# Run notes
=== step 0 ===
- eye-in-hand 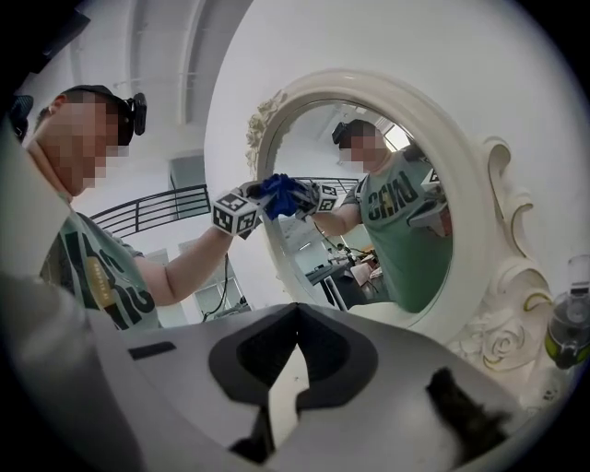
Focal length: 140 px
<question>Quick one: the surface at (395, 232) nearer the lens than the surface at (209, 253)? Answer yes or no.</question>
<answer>No.</answer>
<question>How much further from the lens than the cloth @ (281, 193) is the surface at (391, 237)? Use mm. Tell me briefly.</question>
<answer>Approximately 106 mm.</answer>
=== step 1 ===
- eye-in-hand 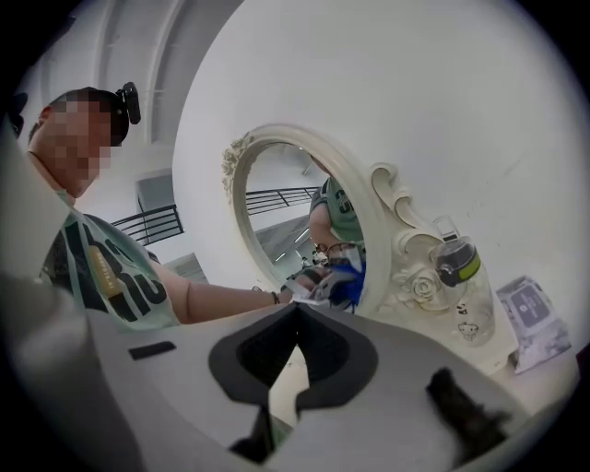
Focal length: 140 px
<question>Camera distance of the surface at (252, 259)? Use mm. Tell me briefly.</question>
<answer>Somewhere near 541 mm.</answer>
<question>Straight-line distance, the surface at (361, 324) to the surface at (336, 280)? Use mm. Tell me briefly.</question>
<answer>Straight line: 201 mm.</answer>
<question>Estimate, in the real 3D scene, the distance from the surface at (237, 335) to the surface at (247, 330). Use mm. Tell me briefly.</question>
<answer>Around 7 mm.</answer>
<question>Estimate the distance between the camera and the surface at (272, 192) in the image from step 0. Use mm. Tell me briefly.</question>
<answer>Roughly 370 mm from the viewpoint.</answer>
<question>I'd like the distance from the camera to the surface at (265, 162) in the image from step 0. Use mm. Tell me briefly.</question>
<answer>Estimated at 402 mm.</answer>
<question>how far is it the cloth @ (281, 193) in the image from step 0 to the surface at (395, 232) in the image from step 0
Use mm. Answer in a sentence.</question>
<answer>It comes to 448 mm.</answer>
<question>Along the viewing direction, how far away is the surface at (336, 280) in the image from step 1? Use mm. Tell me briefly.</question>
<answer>Somewhere near 262 mm.</answer>
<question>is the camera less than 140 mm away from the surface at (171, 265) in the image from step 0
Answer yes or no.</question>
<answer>No.</answer>
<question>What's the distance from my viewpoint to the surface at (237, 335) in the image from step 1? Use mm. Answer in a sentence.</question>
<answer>It's roughly 58 mm from the lens.</answer>
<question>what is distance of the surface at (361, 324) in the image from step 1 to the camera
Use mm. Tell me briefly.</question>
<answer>Estimated at 69 mm.</answer>
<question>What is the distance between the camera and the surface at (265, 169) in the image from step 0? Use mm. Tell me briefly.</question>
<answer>Around 407 mm.</answer>
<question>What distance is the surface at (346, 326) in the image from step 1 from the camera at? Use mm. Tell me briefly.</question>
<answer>Estimated at 67 mm.</answer>
